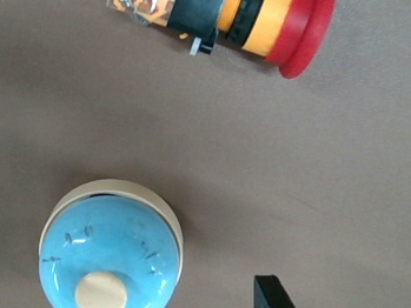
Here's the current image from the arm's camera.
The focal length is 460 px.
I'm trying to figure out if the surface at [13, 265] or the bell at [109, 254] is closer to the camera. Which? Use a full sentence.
Of the bell at [109, 254] and the surface at [13, 265], the one nearer the lens is the bell at [109, 254].

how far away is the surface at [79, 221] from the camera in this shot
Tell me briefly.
The scene depth at the surface at [79, 221] is 0.179 meters.

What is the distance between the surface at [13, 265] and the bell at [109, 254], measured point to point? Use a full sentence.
As the crow flies, the surface at [13, 265] to the bell at [109, 254] is 0.066 meters.

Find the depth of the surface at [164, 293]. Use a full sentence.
Looking through the camera, the surface at [164, 293] is about 0.186 meters away.

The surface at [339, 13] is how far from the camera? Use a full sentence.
The picture puts the surface at [339, 13] at a depth of 0.190 meters.

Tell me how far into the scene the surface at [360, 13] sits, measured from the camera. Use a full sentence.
The surface at [360, 13] appears at a camera distance of 0.190 meters.

